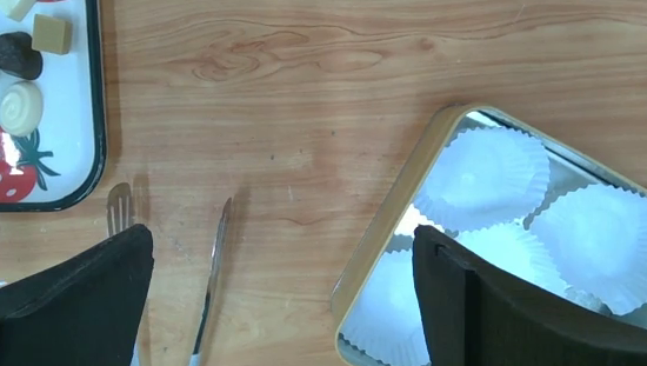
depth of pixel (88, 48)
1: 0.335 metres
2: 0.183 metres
1
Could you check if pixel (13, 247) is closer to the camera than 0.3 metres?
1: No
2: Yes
1
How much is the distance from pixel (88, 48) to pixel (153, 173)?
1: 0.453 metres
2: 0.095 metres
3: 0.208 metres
2
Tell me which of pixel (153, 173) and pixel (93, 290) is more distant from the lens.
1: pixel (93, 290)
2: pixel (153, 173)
2
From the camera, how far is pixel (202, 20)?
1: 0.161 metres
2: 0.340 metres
2
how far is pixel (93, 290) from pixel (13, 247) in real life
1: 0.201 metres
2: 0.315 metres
2
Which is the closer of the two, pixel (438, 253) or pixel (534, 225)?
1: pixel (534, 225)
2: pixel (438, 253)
2
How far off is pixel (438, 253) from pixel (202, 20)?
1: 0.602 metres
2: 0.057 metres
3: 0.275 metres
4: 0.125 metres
3
